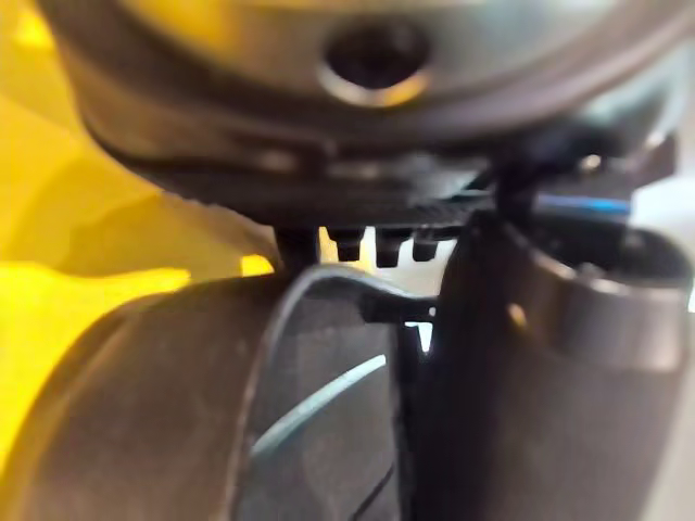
Operator: From the camera, how far is the spot at pixel (x=135, y=252) in millimetres?
Robot: roughly 105 mm
Operator: What depth would a depth sensor at the camera report for the spot at pixel (x=104, y=321) in millimetres?
Robot: roughly 98 mm
Operator: The spot at pixel (x=541, y=419) and the spot at pixel (x=217, y=317): how much farther off is the second one in millimetres?
Robot: roughly 31 mm
